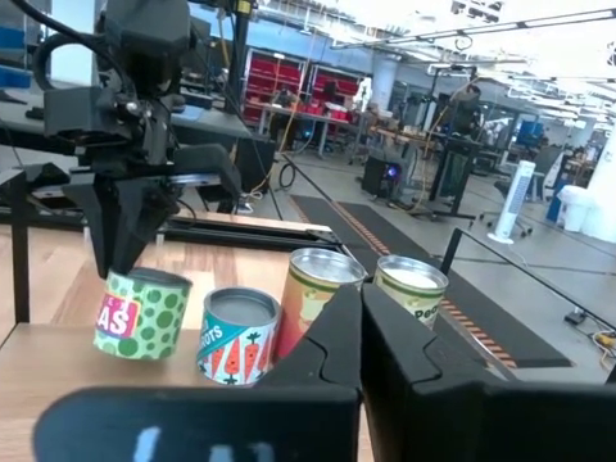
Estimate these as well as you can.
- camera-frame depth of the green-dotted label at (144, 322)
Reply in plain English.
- The green-dotted label at (144, 322) sits 12.4 inches from the camera.
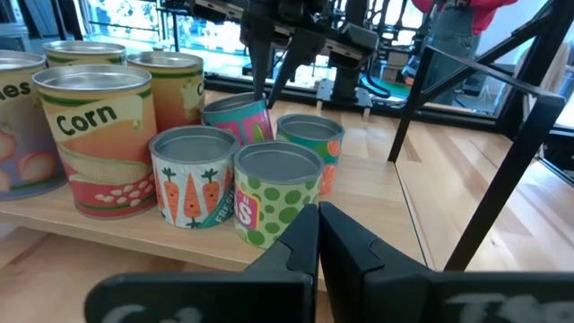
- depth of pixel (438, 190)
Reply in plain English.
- Pixel (438, 190) sits 15.8 inches from the camera.
